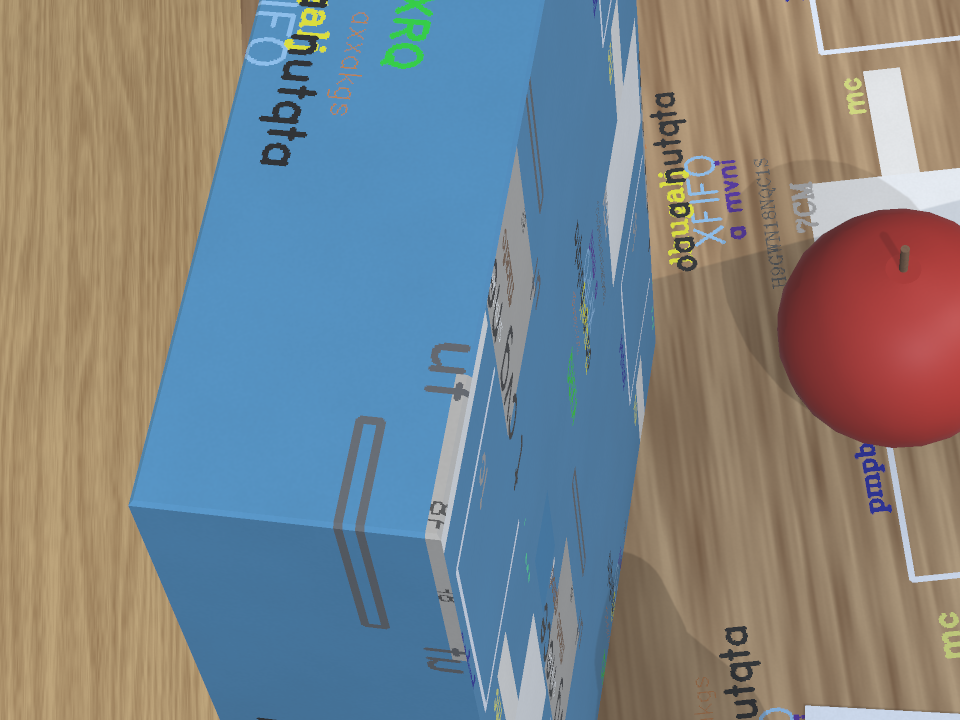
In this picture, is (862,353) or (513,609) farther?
(862,353)

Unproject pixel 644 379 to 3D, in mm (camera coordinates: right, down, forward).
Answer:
(49, 6, 788)

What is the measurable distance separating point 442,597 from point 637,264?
0.273m

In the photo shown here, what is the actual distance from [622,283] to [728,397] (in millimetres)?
109

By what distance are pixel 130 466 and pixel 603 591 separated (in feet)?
2.876

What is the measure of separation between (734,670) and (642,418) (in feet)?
0.276

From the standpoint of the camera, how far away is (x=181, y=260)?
5.403ft

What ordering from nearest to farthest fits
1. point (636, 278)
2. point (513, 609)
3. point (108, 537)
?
point (513, 609), point (636, 278), point (108, 537)

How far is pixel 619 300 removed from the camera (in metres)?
0.699

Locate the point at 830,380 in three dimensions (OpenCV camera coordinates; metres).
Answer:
(0.098, 0.006, 0.749)

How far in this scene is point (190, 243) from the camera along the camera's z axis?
1653 mm

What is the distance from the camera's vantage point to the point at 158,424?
472 mm

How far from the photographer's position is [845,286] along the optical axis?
0.745 meters

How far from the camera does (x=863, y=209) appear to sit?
83.0 centimetres

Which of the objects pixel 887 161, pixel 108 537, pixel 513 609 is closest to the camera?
pixel 513 609

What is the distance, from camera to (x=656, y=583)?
0.771 meters

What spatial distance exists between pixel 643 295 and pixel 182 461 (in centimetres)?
31.1

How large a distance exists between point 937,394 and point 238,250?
30.7 centimetres

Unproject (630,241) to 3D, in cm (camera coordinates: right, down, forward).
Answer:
(4.0, -3.2, 71.2)

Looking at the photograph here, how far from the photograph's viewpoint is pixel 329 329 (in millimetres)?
480

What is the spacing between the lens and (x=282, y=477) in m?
0.465

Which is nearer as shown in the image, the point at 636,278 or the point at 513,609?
the point at 513,609

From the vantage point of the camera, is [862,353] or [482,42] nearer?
[482,42]
